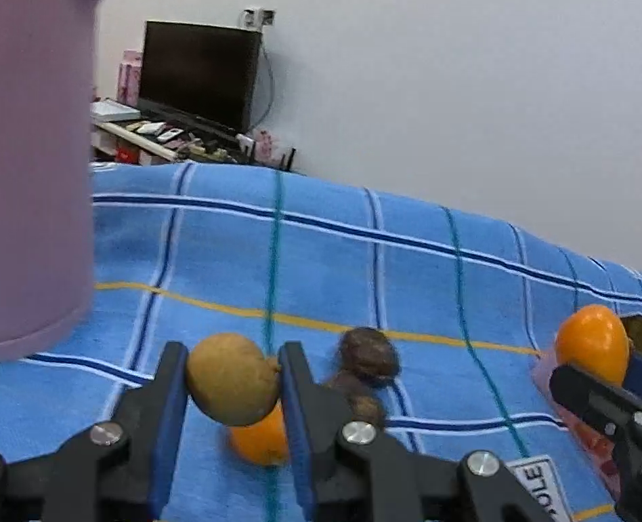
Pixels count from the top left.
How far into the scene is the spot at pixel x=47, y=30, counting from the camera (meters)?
0.13 m

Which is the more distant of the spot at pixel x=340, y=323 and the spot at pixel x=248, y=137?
The spot at pixel x=248, y=137

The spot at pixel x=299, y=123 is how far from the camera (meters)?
1.66 m

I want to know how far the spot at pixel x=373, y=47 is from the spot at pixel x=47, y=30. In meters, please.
1.48 m

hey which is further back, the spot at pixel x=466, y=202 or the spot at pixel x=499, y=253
The spot at pixel x=466, y=202

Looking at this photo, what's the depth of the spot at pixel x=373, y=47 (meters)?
1.40 m

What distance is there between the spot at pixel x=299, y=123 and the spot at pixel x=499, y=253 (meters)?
1.43 m

